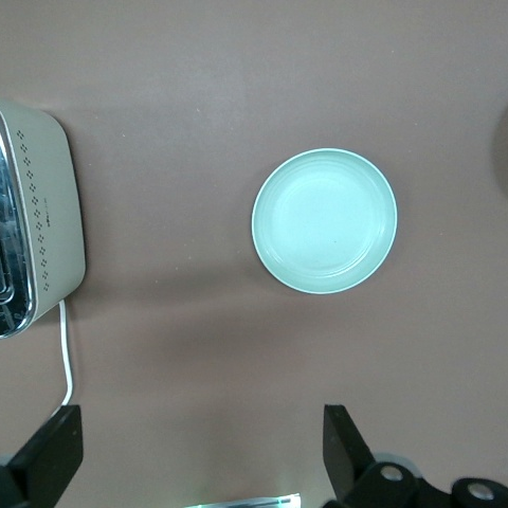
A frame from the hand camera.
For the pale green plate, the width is 20.0 cm.
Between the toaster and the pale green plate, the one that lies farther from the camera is the pale green plate.
